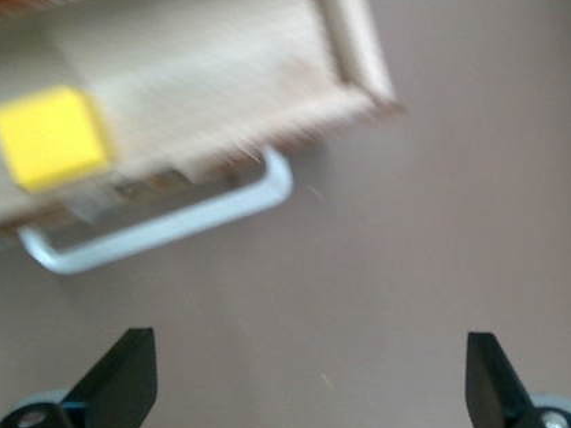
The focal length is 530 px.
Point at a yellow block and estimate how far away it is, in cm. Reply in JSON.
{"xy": [48, 130], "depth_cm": 31.2}
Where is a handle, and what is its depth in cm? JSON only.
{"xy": [273, 188], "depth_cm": 36.5}
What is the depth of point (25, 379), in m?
0.466
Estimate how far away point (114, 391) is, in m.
0.123
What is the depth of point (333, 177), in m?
0.525
